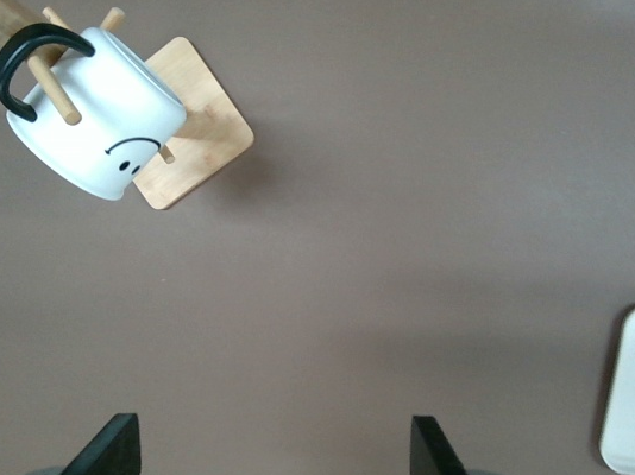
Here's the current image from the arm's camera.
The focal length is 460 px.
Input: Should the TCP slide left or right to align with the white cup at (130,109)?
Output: Left.
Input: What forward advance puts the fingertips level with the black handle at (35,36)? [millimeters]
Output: 122 millimeters.
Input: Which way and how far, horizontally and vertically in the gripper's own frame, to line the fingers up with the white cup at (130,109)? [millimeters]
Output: Left 107 millimeters / up 154 millimeters.
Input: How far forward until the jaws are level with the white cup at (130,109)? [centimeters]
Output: 15.7 centimeters.
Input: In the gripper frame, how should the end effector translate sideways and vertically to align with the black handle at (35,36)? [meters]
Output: Left 0.149 meters / up 0.188 meters.
